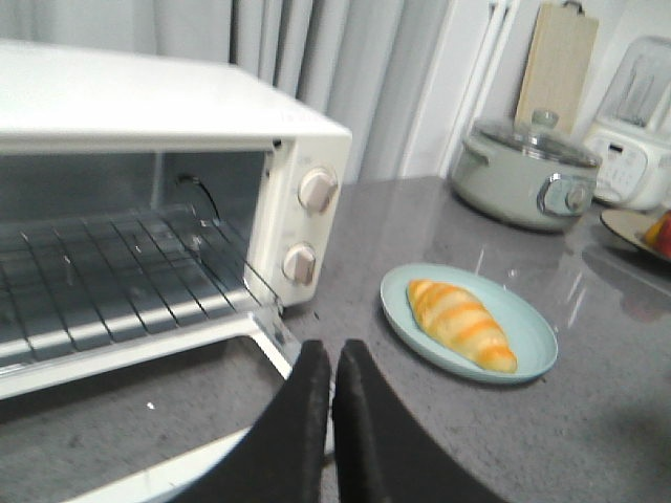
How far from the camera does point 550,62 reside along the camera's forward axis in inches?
43.69

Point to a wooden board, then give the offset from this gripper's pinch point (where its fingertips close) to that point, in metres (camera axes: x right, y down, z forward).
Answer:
(556, 63), offset (0.474, -0.394, 1.006)

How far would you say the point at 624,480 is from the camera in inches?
17.40

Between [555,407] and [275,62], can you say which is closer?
[555,407]

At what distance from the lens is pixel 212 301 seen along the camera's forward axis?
1.463 ft

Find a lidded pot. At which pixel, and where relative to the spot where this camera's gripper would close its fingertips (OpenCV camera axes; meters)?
(524,169), offset (0.308, -0.133, 0.729)

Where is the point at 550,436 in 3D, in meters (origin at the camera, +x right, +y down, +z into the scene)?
(0.194, 0.185, 0.470)

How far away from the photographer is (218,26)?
659 millimetres

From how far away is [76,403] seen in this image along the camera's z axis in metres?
0.38

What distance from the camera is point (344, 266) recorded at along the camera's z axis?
0.66m

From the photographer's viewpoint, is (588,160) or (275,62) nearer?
(275,62)

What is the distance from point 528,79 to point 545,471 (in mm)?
861

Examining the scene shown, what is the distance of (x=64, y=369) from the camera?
35.6cm

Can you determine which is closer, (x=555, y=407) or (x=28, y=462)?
(x=28, y=462)

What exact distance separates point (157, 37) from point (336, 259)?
0.35 metres

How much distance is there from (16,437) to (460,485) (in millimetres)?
376

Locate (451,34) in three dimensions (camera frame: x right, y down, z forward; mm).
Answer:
(201, -343, 907)

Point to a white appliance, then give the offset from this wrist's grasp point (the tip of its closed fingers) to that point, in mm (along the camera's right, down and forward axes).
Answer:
(634, 147), offset (635, -210, 992)

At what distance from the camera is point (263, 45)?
70.2 centimetres

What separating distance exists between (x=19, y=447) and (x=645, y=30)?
137.7 cm
